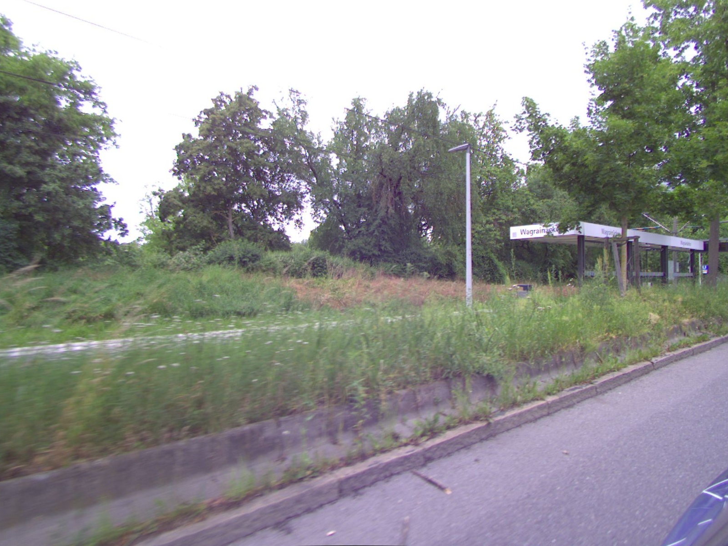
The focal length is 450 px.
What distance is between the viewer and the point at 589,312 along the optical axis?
7149 mm

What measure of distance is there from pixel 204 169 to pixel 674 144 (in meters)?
21.8

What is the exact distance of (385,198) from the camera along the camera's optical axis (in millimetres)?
25903

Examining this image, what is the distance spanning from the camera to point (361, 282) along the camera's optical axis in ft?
80.2

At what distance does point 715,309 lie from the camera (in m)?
10.9

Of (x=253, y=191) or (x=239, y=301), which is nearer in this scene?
(x=239, y=301)

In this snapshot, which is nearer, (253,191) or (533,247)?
(253,191)

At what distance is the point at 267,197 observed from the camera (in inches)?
1252

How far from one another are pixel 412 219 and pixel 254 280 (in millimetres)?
15664

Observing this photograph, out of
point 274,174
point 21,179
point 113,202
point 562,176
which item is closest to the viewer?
point 562,176

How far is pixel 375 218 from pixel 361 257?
8.48 feet

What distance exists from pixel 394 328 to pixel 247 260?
1775cm

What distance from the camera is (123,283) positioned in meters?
17.4

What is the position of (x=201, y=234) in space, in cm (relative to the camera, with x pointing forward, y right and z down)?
(2643, -958, -222)

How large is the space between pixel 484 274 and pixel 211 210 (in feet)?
63.3

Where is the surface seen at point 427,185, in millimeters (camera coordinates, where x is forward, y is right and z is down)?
(25621, 3544, -4742)

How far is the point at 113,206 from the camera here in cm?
1934

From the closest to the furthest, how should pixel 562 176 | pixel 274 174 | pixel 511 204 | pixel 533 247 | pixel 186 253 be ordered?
pixel 562 176
pixel 186 253
pixel 274 174
pixel 511 204
pixel 533 247

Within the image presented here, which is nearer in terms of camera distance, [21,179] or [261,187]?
[21,179]

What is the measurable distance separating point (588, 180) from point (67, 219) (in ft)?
66.5

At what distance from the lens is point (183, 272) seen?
20.2 meters

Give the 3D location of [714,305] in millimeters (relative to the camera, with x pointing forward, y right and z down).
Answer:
(10948, 8336, 732)

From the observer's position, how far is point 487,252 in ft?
108
